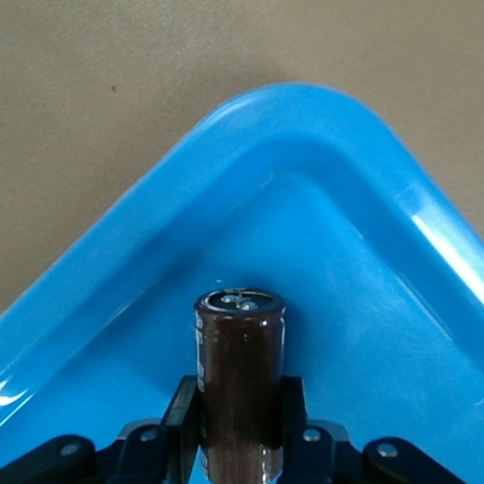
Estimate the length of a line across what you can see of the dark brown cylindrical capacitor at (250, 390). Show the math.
True size ≈ 2.6 cm
Edge pixels: (199, 390), (280, 390)
Size in pixels = 280 − 199 = 81 px
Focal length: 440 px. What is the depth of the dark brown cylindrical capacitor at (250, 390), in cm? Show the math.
Depth = focal length × true size / size in pixels = 440 × 2.6 / 81 = 14.1 cm
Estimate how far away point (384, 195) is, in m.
0.124
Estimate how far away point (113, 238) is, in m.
0.126
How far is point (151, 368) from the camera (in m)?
0.166
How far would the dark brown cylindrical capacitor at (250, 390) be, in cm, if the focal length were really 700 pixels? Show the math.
Depth = focal length × true size / size in pixels = 700 × 2.6 / 81 = 22.5 cm
